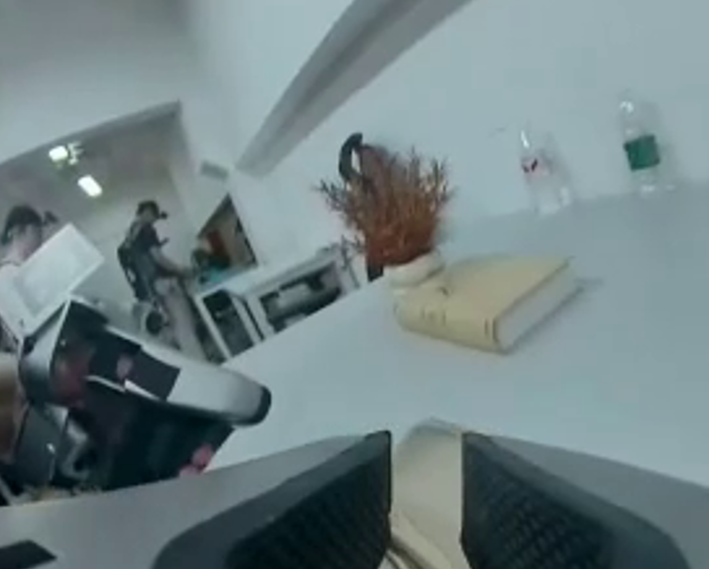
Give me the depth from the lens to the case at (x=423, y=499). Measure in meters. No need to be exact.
Roughly 0.20 meters from the viewpoint.
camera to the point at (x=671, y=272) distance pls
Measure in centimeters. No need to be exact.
Close to 36 centimeters.
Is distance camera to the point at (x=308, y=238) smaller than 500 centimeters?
yes
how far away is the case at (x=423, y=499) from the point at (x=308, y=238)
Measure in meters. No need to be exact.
Best guess: 2.43 meters.
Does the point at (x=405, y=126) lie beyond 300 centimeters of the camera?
no
